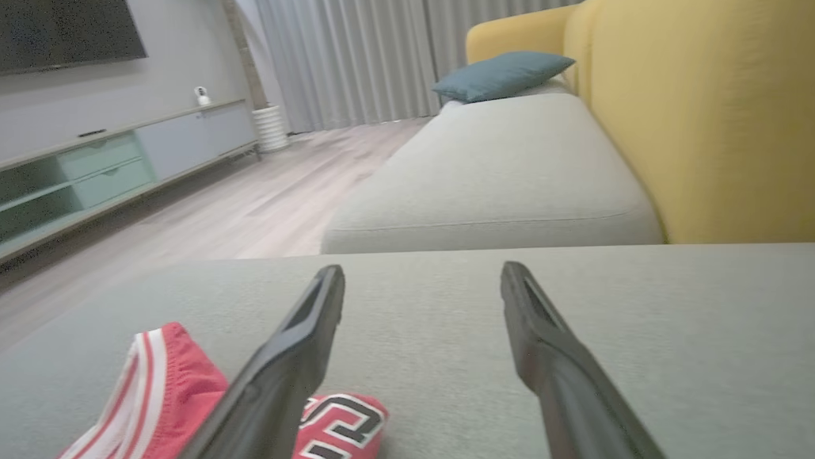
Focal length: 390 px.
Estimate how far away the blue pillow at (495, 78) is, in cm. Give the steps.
Physical size ≈ 52.5 cm
Opposite edges: (442, 95), (563, 57)
Apparent size = √((563 − 442)² + (95 − 57)²) = 127 px
Distance = focal length × physical size ÷ apparent size = 390 × 52.5 ÷ 127 = 161.2 cm
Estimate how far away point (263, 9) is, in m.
3.69
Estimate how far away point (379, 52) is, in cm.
363.3
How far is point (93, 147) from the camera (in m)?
1.97
